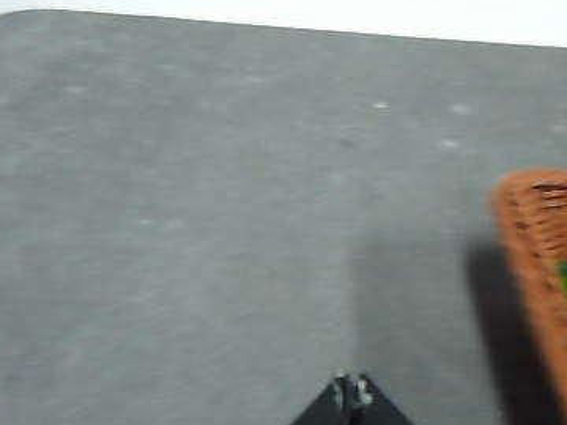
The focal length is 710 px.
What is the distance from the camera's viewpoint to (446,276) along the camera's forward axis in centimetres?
36.9

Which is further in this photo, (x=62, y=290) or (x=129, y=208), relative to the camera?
(x=129, y=208)

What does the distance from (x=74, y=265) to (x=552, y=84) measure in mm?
456

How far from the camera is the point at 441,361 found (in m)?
0.313

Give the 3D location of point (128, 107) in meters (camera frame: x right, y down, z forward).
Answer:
(-0.112, -0.076, 0.541)

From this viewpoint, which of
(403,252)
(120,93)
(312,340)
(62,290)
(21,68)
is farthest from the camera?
(21,68)

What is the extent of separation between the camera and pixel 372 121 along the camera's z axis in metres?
0.541

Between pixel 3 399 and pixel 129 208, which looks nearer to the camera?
pixel 3 399

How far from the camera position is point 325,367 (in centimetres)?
30.7

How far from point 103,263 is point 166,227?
45 mm

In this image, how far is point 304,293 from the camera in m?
0.353

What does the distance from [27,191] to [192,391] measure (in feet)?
0.635

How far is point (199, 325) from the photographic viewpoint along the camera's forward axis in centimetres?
33.1

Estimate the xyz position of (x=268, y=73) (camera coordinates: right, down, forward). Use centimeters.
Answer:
(-1.2, -11.8, 62.1)

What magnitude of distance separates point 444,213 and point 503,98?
0.216 m

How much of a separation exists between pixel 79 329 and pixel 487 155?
0.307 meters

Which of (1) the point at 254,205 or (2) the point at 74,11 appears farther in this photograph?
(2) the point at 74,11

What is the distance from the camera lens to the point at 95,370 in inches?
11.95

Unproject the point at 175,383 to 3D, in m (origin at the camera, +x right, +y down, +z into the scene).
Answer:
(-0.044, 0.071, 0.298)

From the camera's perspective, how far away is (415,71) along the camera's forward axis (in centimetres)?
64.3

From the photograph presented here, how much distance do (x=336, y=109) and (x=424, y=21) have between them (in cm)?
21.6

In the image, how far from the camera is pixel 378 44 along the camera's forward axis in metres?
0.705

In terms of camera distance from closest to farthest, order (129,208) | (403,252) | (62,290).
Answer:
1. (62,290)
2. (403,252)
3. (129,208)
